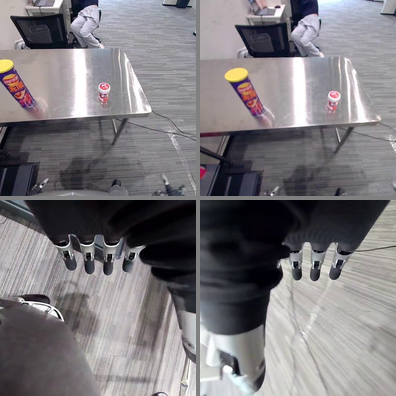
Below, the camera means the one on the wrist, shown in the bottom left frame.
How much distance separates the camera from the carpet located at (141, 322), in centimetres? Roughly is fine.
69
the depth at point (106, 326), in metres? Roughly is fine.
0.63
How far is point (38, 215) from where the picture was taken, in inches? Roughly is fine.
3
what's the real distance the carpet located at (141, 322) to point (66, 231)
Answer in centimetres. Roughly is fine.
69
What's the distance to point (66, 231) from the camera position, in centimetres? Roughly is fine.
8
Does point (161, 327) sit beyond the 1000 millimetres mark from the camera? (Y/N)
N.
